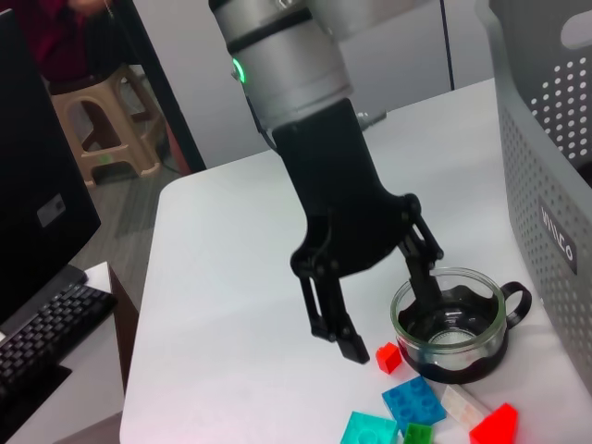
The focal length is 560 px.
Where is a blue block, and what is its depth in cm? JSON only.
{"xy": [412, 402], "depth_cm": 37.1}
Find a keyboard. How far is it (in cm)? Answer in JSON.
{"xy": [75, 312], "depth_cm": 86.5}
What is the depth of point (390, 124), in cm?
69.7
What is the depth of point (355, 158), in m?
0.297
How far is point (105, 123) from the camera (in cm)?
263.1
